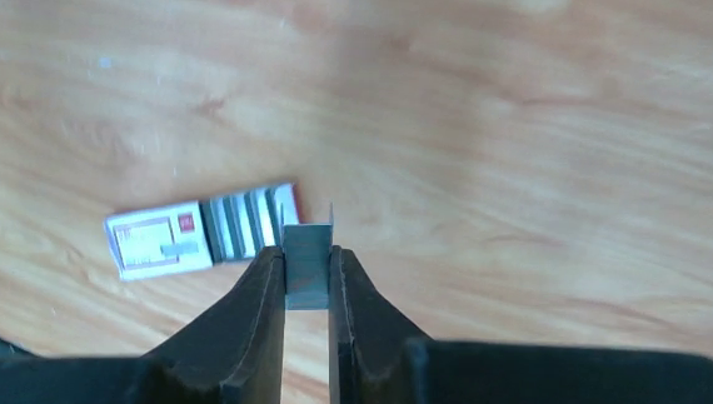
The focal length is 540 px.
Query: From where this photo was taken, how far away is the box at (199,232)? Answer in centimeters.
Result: 29.9 centimeters
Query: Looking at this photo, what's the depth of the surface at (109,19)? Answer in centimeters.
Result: 30.0 centimeters
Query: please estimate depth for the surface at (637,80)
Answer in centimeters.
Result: 24.7 centimeters
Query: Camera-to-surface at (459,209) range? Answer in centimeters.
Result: 27.5 centimeters
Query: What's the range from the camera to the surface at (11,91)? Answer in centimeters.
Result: 32.6 centimeters
